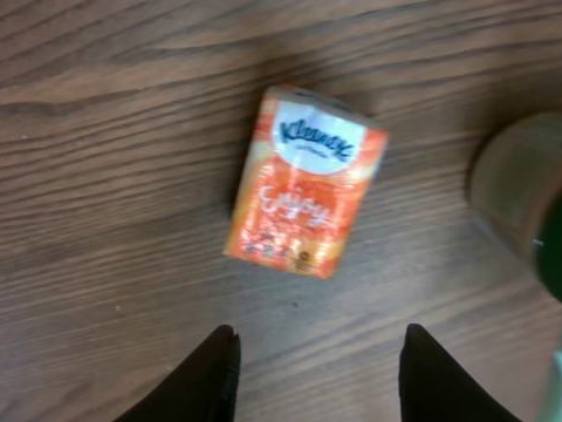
Query: The point at [303, 58] vs the point at [276, 360], which is nearer the lens? Reply in plain English.
Result: The closer one is the point at [303, 58].
Query: Which of the two, the point at [184, 382] or the point at [207, 118], is further from the camera? Reply in plain English.
Result: My answer is the point at [207, 118].
Query: If I'm looking through this camera, how far away is the point at [444, 360] in millimeters? Reply in plain English.
Result: Close to 70 millimeters.
Query: depth from camera for the point at [208, 319]
Answer in millimeters. Reply in plain English.
Result: About 220 millimeters from the camera.
Query: distance camera the point at [520, 80]
Answer in millimeters. Reply in plain English.
Result: It's about 162 millimeters away.
